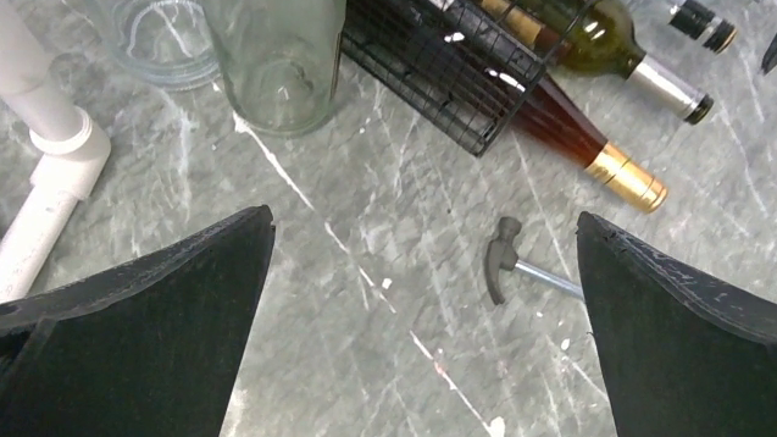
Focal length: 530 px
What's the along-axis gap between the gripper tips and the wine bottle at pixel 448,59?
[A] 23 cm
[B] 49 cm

[A] 23 cm

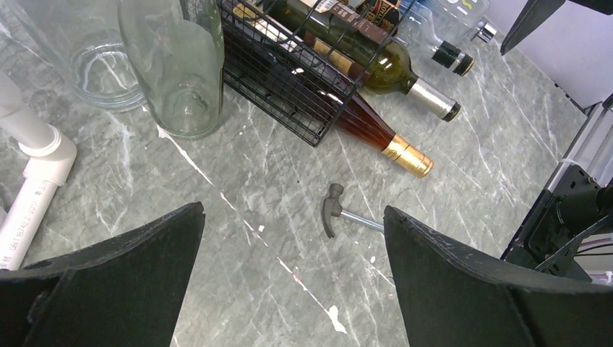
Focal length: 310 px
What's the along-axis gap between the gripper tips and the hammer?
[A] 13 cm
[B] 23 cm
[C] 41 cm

[A] 13 cm

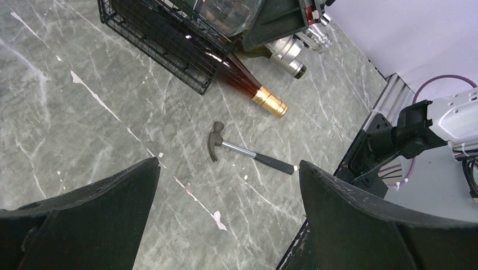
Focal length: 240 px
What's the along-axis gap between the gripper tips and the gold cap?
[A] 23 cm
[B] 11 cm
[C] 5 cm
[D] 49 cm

[A] 23 cm

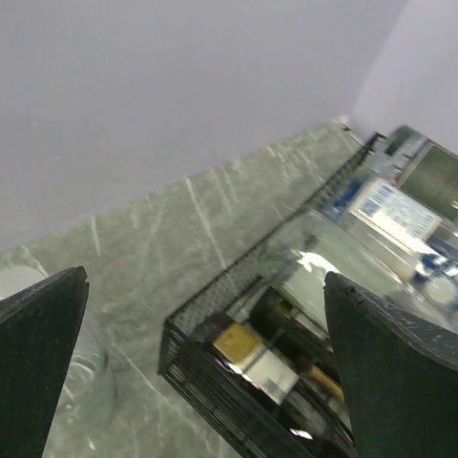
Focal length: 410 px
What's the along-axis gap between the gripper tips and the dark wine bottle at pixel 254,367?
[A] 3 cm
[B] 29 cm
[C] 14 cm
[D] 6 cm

[D] 6 cm

